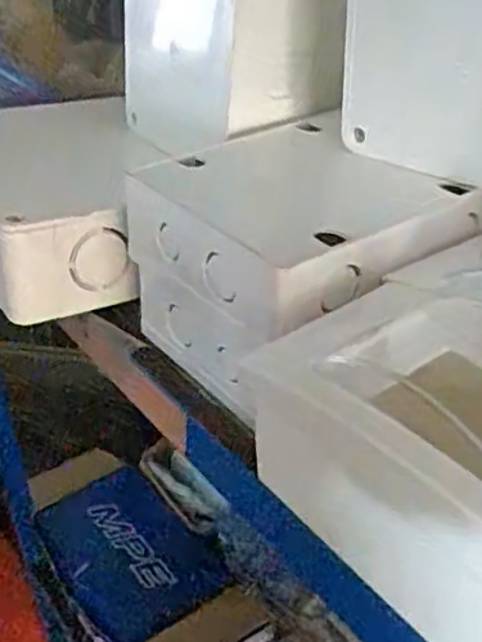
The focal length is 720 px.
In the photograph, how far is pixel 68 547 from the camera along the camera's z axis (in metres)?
0.797

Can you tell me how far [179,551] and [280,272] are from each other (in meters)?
0.625

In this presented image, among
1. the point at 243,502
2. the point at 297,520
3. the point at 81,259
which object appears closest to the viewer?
the point at 297,520

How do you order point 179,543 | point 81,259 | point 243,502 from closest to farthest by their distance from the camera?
point 243,502 < point 81,259 < point 179,543

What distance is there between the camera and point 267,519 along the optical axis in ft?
0.872

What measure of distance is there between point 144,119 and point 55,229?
131mm

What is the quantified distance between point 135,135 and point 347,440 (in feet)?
0.955

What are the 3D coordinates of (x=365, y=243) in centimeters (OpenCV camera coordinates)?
(4.5, -2.8, 26.4)

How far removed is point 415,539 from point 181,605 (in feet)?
2.092

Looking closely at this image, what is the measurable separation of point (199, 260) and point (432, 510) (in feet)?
0.460

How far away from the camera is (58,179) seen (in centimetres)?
42.6

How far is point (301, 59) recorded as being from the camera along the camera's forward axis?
0.388 m

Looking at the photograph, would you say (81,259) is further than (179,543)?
No

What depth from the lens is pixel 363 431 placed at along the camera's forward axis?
19.7 centimetres

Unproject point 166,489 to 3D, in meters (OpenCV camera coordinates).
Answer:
(-0.090, 0.203, 0.853)

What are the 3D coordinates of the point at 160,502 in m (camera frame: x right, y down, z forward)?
(-0.096, 0.214, 0.835)

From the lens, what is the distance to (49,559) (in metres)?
0.789

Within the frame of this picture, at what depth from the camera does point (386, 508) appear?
7.87 inches

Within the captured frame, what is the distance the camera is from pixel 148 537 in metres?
0.804

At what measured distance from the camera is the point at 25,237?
320 mm

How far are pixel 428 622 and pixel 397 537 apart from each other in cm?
3.0

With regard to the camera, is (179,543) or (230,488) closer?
(230,488)

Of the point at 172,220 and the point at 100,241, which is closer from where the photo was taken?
the point at 172,220
